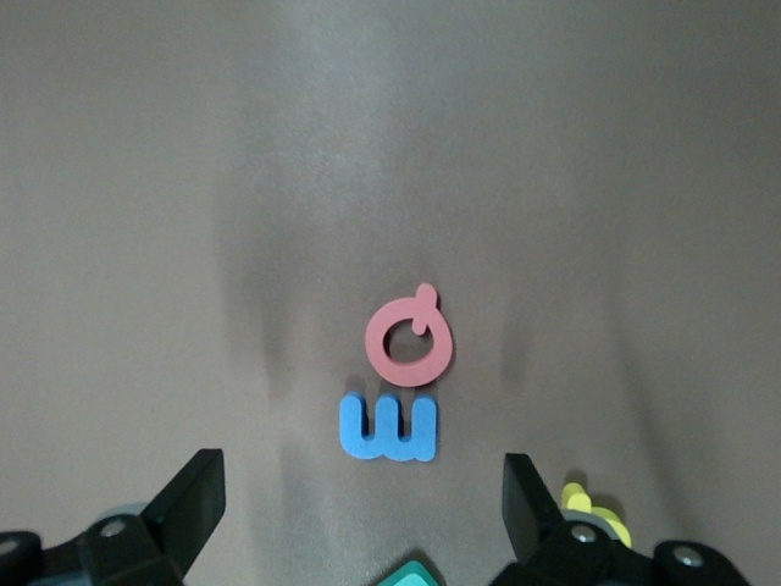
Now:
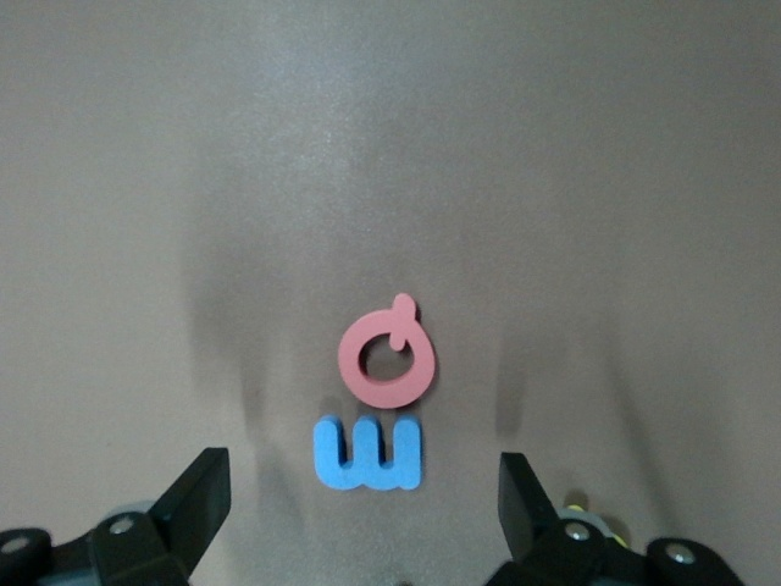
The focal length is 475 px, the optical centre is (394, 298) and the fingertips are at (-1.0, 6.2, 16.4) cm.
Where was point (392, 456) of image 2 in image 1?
[410, 430]
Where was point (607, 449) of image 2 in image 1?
[606, 432]
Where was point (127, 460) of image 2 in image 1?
[168, 426]
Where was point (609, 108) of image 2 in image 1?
[620, 120]
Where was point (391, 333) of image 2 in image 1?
[413, 319]
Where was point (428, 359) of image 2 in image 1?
[447, 344]
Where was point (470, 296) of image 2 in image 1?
[486, 288]
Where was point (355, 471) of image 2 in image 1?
[376, 443]
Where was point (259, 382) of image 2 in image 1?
[291, 360]
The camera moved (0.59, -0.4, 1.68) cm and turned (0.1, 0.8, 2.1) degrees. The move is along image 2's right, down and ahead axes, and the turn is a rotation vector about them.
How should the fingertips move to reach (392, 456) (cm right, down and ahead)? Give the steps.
Match in image 1: (410, 430)
Lens distortion: small
Corrected for the turn = (410, 430) rotated by (-0.1, -0.8, -2.1) degrees = (408, 430)
Disparity in y = 430 - 456 = -26 px
Pixels from centre = 430 - 298 = 132 px
Depth = (focal length · move down - pixels from centre · move ahead) / disparity = (475 · (-0.4) - 132 · 1.68) / (-26) = (-190 - 221.76) / (-26) = -411.76 / (-26) = 15.8 cm
Right of the camera = (x - centre x) · depth / focal length = (392 - 394) · 15.8 / 475 = -0.1 cm
Down from the camera = (y - centre y) · depth / focal length = (456 - 298) · 15.8 / 475 = 5.3 cm
Offset = (right, down, depth) - fingertips = (-0.1, 5.3, 15.8) - (-1.0, 6.2, 16.4) = (0.9, -0.9, -0.6) cm
Between the fingers? yes
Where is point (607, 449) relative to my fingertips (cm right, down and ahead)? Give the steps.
Match in image 1: (606, 432)
Lens distortion: small
Corrected for the turn = (606, 432) rotated by (-0.1, -0.8, -2.1) degrees = (603, 424)
Disparity in y = 424 - 449 = -25 px
Pixels from centre = 424 - 298 = 126 px
Depth = (focal length · move down - pixels from centre · move ahead) / disparity = (475 · (-0.4) - 126 · 1.68) / (-25) = (-190 - 211.68) / (-25) = -401.68 / (-25) = 16.1 cm
Right of the camera = (x - centre x) · depth / focal length = (607 - 394) · 16.1 / 475 = 7.2 cm
Down from the camera = (y - centre y) · depth / focal length = (449 - 298) · 16.1 / 475 = 5.1 cm
Offset = (right, down, depth) - fingertips = (7.2, 5.1, 16.1) - (-1.0, 6.2, 16.4) = (8.2, -1.1, -0.3) cm
Between the fingers? no
